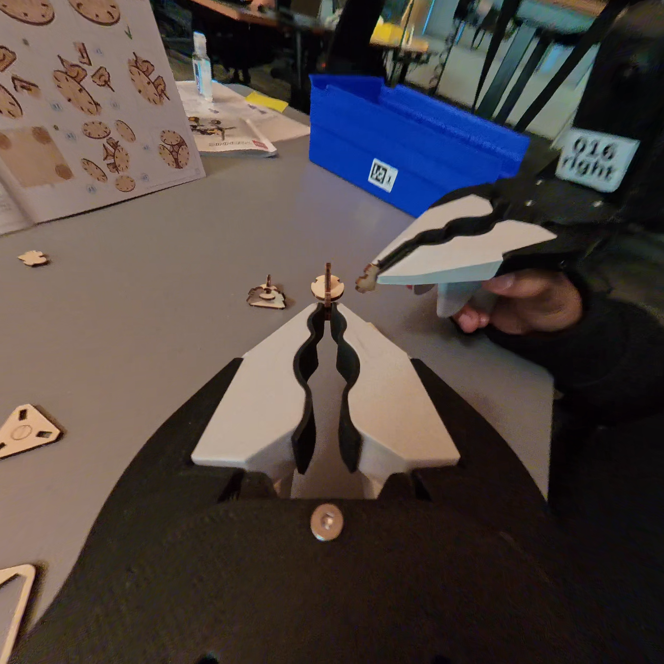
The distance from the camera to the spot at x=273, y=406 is 3.1 inches.
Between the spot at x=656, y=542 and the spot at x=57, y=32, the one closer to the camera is the spot at x=656, y=542.
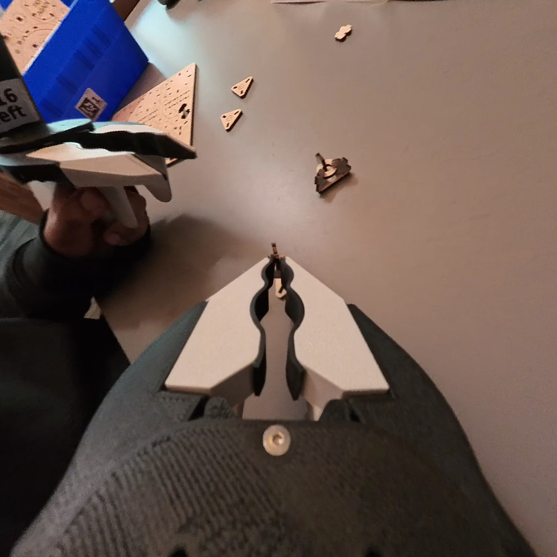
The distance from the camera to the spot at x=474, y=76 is 6.9 inches.
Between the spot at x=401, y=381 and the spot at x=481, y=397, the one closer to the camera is the spot at x=401, y=381.
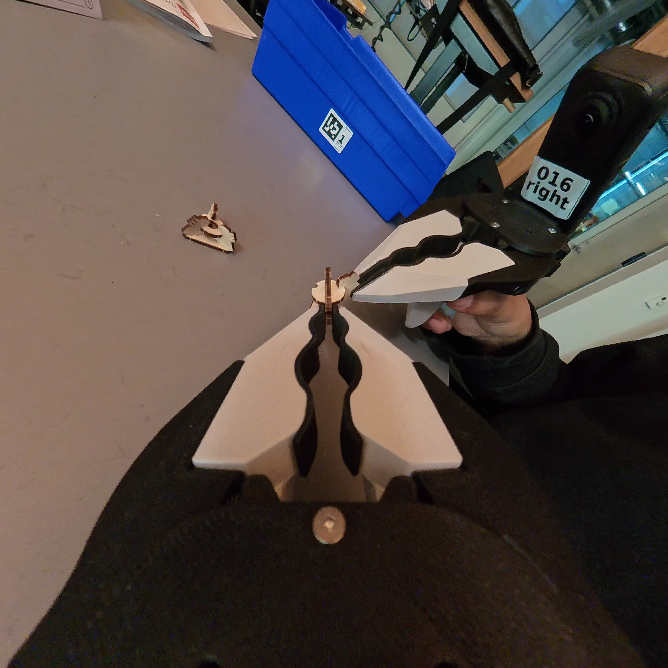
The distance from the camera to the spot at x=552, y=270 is 7.0 inches.
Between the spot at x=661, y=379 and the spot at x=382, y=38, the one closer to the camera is the spot at x=661, y=379.
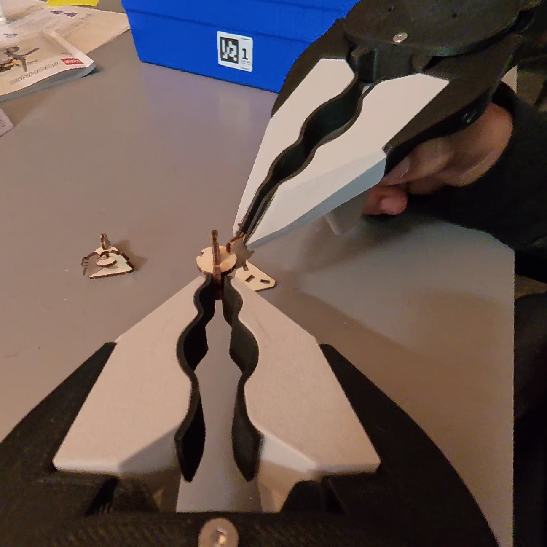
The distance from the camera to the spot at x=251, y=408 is 2.9 inches.
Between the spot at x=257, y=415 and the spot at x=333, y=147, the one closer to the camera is the spot at x=257, y=415.
